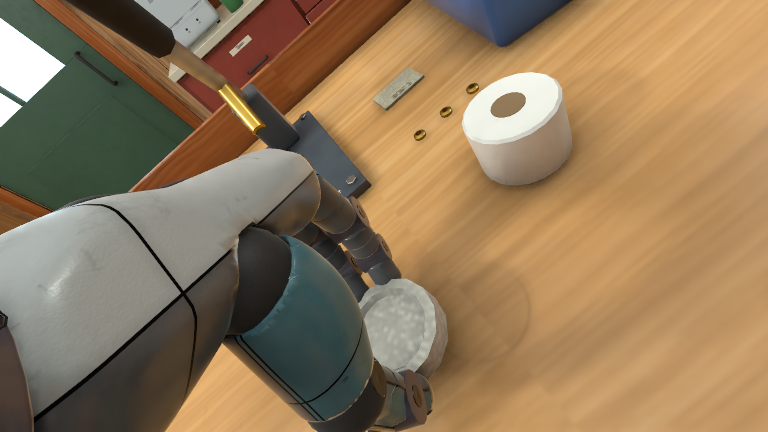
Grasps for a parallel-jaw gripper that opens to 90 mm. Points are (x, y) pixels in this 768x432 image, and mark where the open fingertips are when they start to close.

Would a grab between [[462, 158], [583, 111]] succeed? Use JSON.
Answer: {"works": true}

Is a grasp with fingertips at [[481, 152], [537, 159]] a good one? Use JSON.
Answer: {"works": false, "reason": "too_narrow"}

